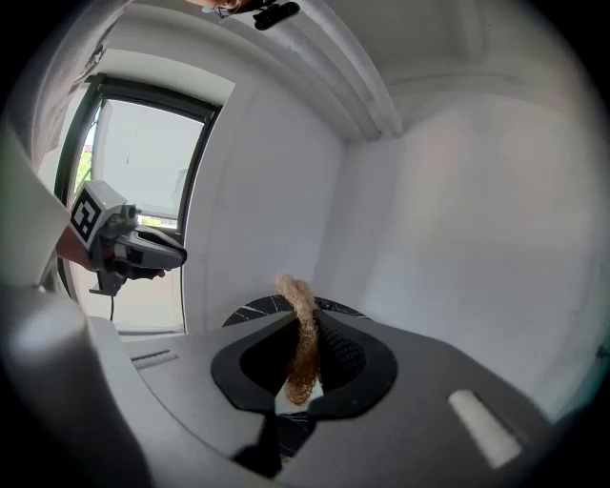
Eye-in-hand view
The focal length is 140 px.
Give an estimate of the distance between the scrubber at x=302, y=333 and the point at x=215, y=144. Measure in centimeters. About 86.8 cm
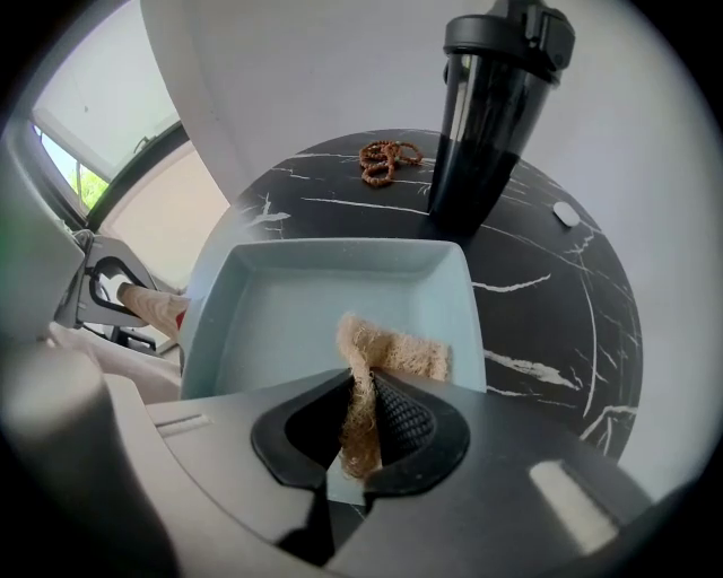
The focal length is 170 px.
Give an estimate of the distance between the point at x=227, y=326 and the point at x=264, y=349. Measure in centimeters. About 4.7 cm
